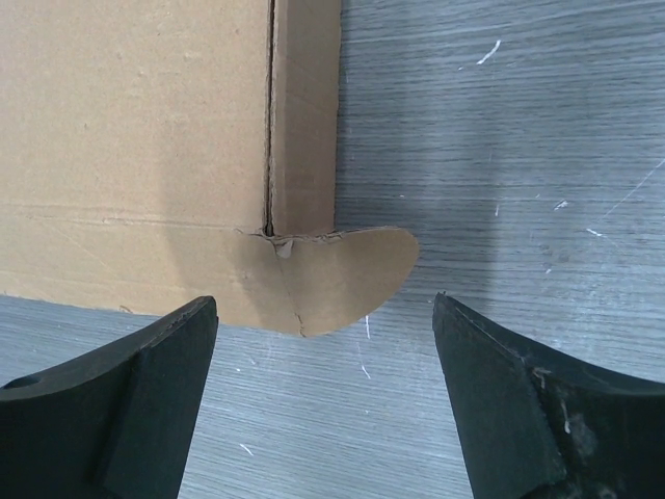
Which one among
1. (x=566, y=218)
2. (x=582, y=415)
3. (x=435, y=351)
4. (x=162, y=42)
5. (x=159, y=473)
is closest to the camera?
(x=582, y=415)

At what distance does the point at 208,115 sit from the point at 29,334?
255mm

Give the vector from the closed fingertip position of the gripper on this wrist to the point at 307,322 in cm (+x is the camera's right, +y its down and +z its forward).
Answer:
(-0.6, 1.0, 1.6)

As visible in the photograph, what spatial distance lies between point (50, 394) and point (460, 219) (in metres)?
0.168

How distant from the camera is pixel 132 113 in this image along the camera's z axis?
16.1cm

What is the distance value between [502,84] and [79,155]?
185 mm

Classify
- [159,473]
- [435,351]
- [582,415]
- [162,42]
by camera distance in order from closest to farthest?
[582,415]
[159,473]
[162,42]
[435,351]

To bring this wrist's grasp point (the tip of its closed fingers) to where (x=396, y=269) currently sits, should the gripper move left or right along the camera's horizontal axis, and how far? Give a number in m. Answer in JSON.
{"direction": "right", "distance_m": 0.028}

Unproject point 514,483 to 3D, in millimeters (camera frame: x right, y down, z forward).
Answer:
(40, 49, 86)

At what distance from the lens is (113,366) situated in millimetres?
85

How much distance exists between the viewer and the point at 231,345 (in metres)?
0.239

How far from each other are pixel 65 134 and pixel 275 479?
8.43 inches

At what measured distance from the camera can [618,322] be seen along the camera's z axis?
0.564 ft

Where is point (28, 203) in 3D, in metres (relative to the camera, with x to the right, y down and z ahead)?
(-0.139, -0.024, 0.188)

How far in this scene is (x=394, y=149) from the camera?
0.194 m

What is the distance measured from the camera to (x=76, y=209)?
17.8cm

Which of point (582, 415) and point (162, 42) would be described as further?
point (162, 42)

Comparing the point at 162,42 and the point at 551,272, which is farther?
the point at 551,272

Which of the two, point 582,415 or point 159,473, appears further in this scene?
point 159,473

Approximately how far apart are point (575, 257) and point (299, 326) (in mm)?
122

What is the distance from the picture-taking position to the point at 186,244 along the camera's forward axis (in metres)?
0.163

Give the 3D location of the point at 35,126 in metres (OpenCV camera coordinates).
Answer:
(-0.131, -0.057, 0.181)

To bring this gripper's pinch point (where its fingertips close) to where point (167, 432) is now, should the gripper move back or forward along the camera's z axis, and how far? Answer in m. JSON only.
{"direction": "back", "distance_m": 0.044}

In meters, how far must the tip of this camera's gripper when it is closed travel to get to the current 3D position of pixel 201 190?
0.062

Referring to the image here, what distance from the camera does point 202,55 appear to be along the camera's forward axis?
14.8 cm

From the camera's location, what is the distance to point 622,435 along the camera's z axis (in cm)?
5.4

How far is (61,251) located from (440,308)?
0.171 meters
